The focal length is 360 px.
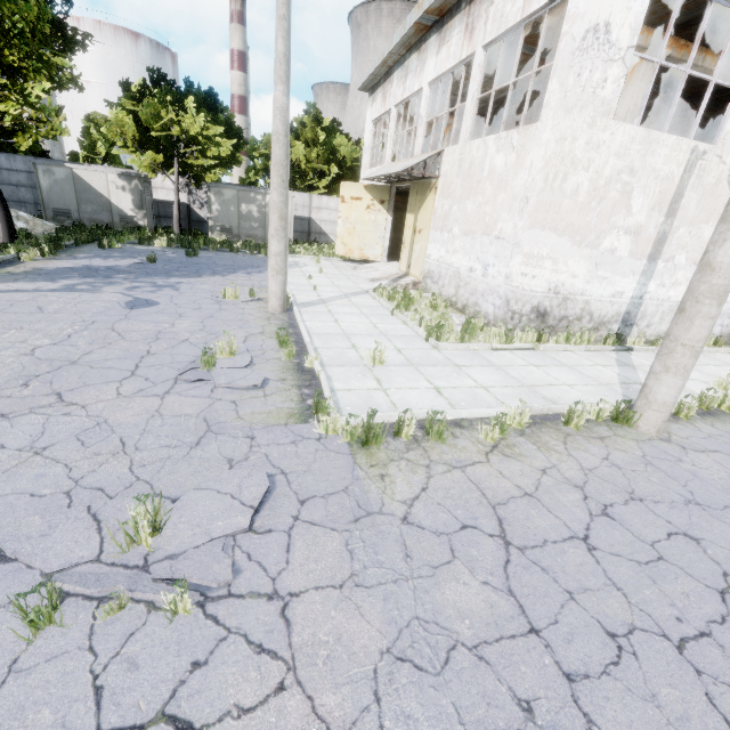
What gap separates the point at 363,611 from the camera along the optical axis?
2.75m

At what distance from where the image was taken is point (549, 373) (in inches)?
316

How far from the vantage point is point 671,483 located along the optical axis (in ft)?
15.6

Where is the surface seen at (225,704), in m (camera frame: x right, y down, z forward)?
(-0.83, 2.01, 2.16)

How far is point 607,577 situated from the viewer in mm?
3287

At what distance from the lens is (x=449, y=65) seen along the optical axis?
13320 millimetres

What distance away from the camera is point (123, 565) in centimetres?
288

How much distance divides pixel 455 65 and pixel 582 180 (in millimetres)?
7916

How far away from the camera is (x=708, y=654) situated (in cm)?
276

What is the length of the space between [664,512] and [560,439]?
1.48 m

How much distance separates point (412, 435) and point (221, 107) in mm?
31029

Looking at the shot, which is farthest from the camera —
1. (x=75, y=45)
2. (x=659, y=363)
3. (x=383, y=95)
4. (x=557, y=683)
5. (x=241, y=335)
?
(x=383, y=95)

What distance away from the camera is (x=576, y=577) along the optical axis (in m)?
3.25

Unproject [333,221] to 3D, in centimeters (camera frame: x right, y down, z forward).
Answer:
(-253, -1154, 2942)

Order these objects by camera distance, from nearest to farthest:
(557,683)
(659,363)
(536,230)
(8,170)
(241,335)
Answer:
(557,683) → (659,363) → (241,335) → (536,230) → (8,170)

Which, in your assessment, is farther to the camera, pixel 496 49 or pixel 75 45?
pixel 496 49

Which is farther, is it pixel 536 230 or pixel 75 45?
pixel 75 45

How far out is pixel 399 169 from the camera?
46.4 feet

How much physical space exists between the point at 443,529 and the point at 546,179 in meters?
8.94

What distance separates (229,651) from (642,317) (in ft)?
43.1

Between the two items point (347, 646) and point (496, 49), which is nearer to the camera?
point (347, 646)

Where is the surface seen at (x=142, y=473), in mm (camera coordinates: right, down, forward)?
(-2332, 1139, 3816)

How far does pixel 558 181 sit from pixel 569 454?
6781mm
